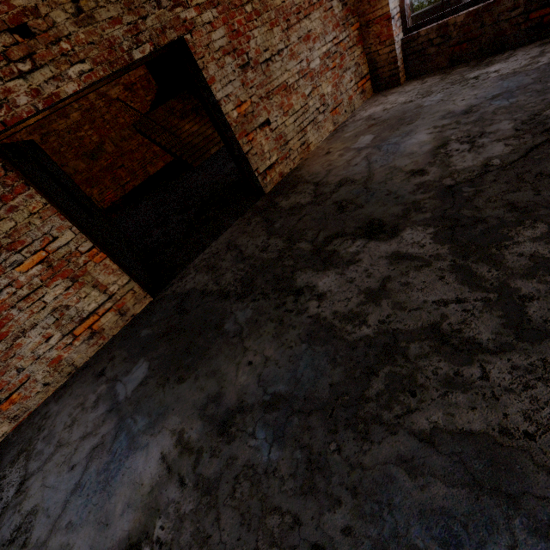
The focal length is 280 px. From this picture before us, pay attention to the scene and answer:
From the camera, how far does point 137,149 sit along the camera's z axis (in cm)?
1105

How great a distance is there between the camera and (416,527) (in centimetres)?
119

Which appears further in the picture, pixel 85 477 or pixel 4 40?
pixel 4 40

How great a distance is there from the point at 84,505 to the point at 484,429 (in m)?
2.62

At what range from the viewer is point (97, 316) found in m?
3.33

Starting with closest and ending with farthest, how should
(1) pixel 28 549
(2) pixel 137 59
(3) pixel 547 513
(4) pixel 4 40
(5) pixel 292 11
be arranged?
(3) pixel 547 513 < (1) pixel 28 549 < (4) pixel 4 40 < (2) pixel 137 59 < (5) pixel 292 11

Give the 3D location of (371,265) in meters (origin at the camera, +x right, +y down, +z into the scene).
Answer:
(0.84, -0.09, 2.38)

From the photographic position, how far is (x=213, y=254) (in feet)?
12.6

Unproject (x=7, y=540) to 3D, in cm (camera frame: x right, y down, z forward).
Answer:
(-200, 198, 205)

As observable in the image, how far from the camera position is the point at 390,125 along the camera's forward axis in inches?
168

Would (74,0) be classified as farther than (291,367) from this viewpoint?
Yes

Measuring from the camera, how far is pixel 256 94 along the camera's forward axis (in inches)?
160

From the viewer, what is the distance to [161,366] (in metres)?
2.67

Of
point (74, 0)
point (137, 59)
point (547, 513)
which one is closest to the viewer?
point (547, 513)

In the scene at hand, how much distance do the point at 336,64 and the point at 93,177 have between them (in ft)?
31.3

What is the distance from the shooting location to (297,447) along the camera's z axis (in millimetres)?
1621

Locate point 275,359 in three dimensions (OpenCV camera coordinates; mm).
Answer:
(3, 657, 2133)

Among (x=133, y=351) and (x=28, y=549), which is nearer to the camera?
(x=28, y=549)

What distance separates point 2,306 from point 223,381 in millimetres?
2443

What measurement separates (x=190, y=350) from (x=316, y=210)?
7.16 ft

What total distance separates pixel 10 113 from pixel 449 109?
5.05 m

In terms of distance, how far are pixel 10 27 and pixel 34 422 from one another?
12.4ft

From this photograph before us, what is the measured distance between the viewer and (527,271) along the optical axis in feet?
5.75
